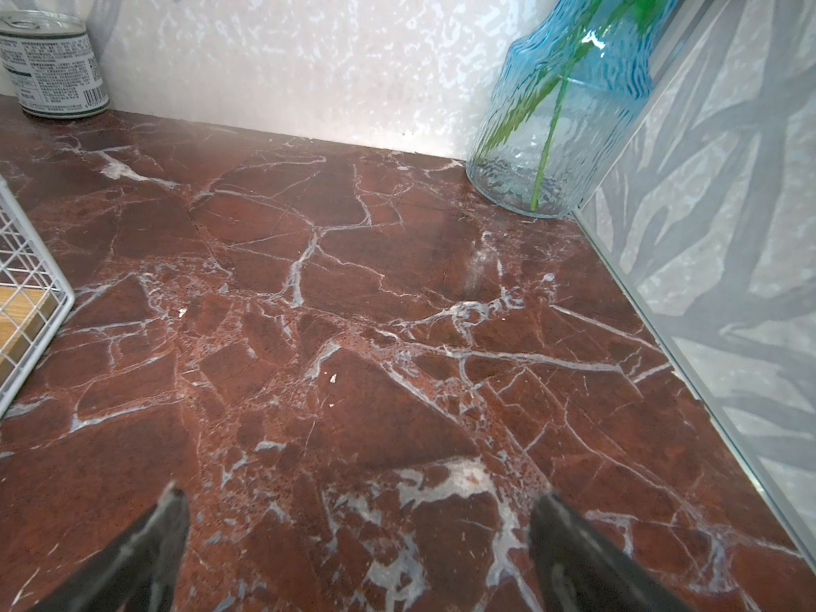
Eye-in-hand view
> How far away is the small tin at (44, 47) from the hand's fingertips (centimetres)? Digits only.
42.1
